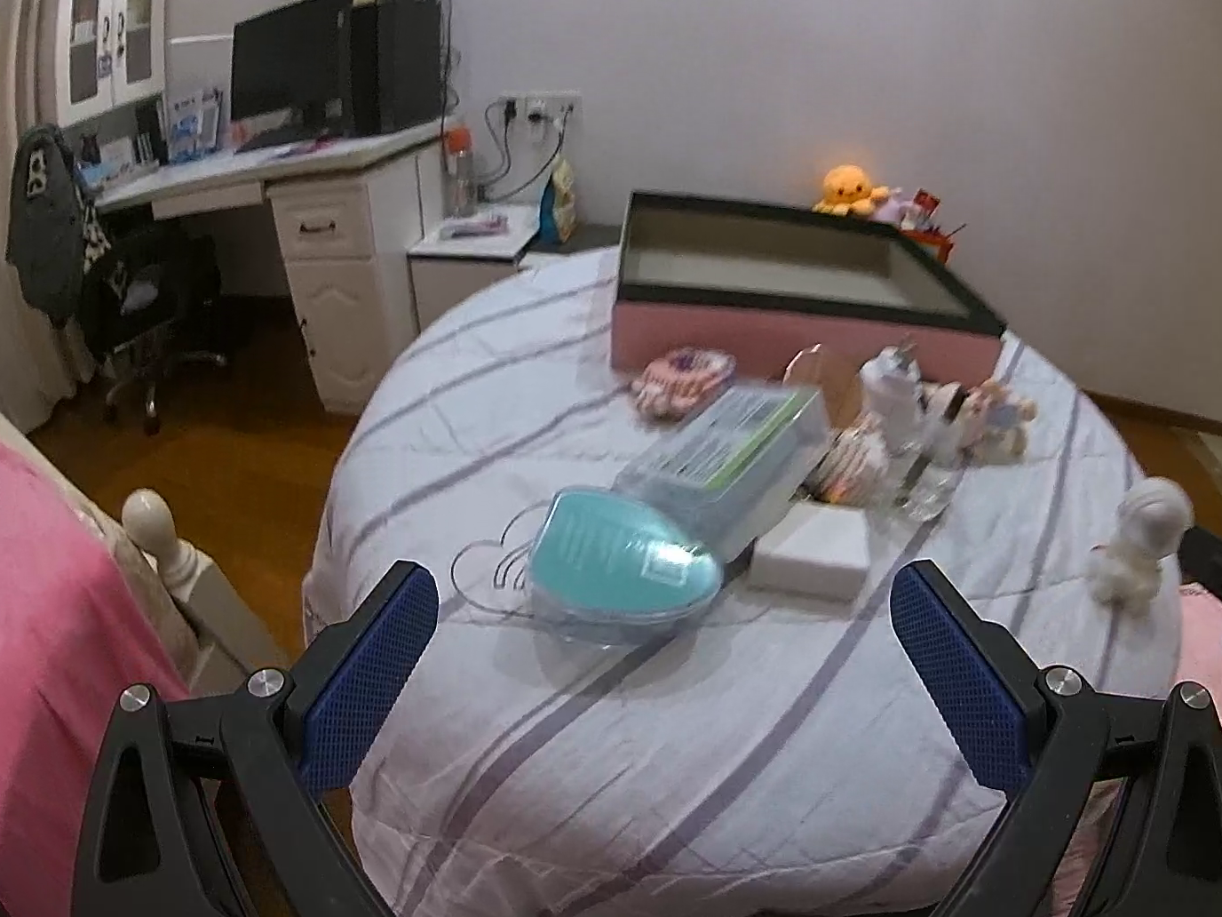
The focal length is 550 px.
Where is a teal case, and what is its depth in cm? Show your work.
Location: (624, 556)
Endpoints: (532, 546), (722, 584)
Span in the image = sqrt((722 - 532)^2 + (584 - 546)^2) = 194 px
Physical span: about 7.0 cm
Depth = focal length * physical span / span in the image = 550 * 7.0 / 194 = 19.8 cm
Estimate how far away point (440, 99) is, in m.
1.29
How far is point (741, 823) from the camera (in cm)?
13.8
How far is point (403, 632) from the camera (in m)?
0.09
